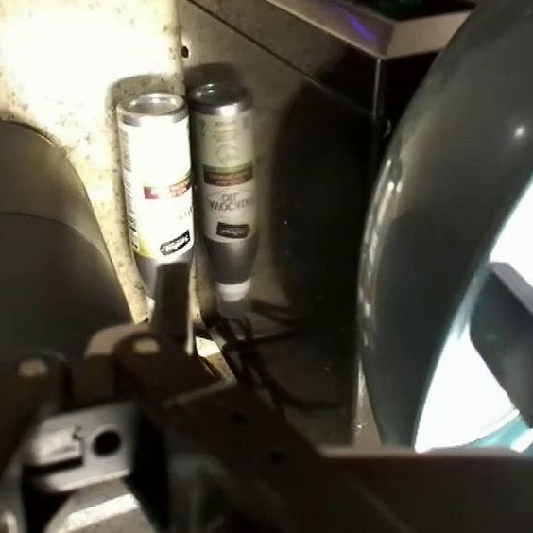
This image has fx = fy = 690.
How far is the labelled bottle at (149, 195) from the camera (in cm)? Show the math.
Real span: about 5.1 cm
Opposite edges: (126, 198), (192, 192)
Span in the image = sqrt((192 - 126)^2 + (198 - 192)^2) = 66 px
Depth = focal length * real span / span in the image = 690 * 5.1 / 66 = 53.3 cm
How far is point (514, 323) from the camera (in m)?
0.145
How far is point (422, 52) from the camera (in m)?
0.269
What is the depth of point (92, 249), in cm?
39.3
